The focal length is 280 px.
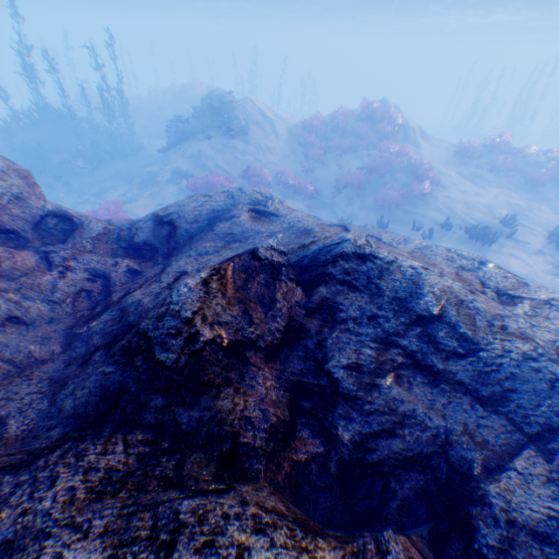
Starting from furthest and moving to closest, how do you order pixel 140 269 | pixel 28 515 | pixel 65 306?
1. pixel 140 269
2. pixel 65 306
3. pixel 28 515

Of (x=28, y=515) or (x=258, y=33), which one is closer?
(x=28, y=515)

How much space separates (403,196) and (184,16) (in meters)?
56.0

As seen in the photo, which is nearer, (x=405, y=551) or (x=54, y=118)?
(x=405, y=551)

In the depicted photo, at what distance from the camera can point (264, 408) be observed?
2.80 m

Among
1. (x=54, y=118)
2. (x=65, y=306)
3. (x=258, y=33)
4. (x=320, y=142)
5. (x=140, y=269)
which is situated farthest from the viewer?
(x=258, y=33)

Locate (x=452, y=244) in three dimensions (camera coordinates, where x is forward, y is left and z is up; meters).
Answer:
(13.19, -8.14, 1.67)

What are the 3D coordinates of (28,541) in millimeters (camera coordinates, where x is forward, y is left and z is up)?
(1527, 1372, -1434)

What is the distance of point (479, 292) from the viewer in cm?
448

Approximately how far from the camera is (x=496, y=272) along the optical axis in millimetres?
5270

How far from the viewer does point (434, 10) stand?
33625 millimetres

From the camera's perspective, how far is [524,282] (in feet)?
16.1

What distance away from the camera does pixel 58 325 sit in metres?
3.89

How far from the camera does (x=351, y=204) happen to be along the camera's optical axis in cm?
1620

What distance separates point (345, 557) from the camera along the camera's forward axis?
1805 millimetres

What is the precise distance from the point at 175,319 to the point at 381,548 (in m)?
2.19

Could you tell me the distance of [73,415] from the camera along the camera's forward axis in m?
2.49

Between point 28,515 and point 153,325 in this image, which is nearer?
point 28,515

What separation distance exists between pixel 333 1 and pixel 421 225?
3478cm

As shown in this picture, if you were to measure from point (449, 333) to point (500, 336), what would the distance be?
696 millimetres

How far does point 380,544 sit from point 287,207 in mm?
5990

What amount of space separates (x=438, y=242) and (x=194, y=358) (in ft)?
46.2

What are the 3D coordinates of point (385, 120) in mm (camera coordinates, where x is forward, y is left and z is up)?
(17906, -6799, 10156)
